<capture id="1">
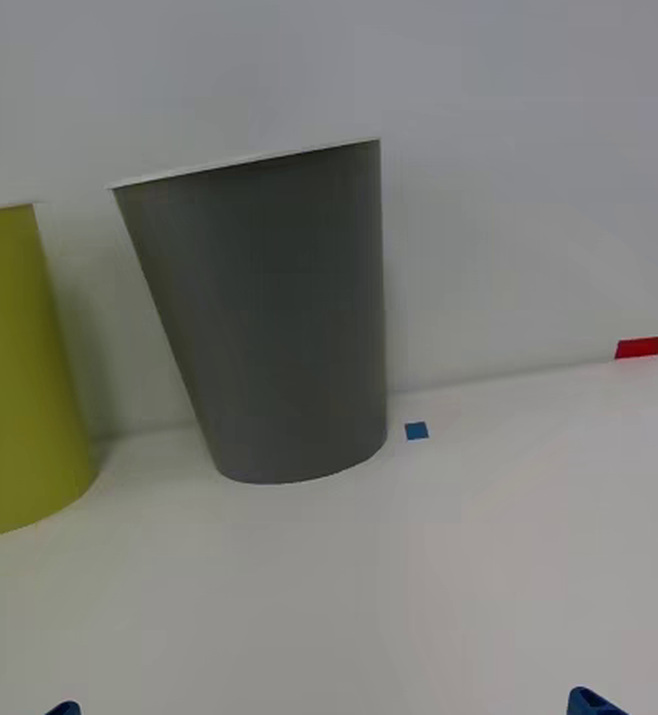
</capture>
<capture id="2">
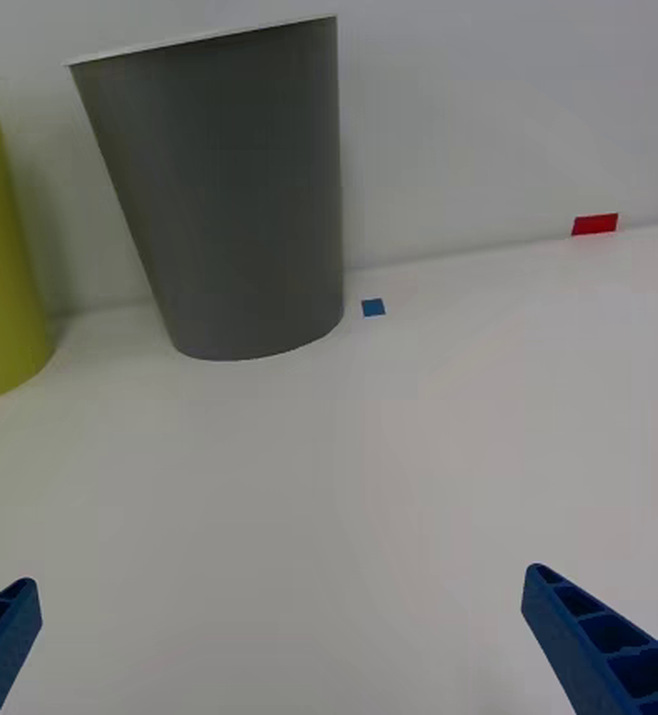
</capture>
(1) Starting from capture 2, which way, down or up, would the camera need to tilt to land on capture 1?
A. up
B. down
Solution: A
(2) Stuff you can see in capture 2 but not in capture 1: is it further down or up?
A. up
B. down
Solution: B
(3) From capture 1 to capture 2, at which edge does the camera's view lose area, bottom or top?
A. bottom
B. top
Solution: B
